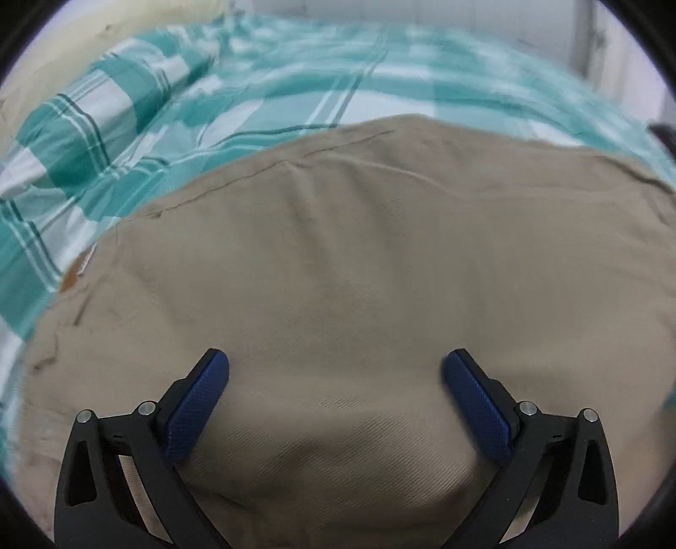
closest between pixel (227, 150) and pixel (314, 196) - Pixel (314, 196)
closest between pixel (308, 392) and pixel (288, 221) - Pixel (308, 392)
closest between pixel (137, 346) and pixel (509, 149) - Pixel (137, 346)
